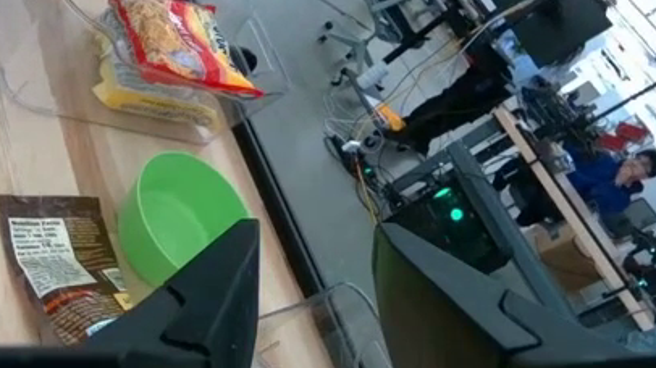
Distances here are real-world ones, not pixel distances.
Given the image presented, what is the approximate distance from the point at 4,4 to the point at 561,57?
3339mm

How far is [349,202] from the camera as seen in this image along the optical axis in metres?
3.018

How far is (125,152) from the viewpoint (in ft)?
1.447

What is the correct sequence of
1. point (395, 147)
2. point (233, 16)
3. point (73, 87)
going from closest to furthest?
point (73, 87) → point (233, 16) → point (395, 147)

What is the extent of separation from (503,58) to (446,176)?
969mm

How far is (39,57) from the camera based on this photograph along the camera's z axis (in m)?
0.350

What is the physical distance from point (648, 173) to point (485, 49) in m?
1.431

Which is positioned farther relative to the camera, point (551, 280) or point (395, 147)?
point (395, 147)

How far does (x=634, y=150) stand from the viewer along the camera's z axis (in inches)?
141.07

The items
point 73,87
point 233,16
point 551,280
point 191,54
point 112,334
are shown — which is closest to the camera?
point 112,334

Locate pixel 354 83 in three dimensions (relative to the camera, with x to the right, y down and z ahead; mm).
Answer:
(187, -746, 3875)

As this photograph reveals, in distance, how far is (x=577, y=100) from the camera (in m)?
3.503

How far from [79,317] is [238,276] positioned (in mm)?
267

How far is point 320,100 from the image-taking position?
349.1cm

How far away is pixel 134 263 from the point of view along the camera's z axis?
375 millimetres

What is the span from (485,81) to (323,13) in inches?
63.94

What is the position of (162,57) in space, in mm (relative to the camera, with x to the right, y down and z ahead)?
(-136, -104, 413)

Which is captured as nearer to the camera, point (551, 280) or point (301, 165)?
point (301, 165)

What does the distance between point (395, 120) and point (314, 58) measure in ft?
2.463

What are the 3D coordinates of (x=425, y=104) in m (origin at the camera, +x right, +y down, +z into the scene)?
(0.678, -0.568, 3.771)

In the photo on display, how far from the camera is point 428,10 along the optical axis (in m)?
3.686

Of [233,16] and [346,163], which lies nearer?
[233,16]

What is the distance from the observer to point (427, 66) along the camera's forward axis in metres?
3.804
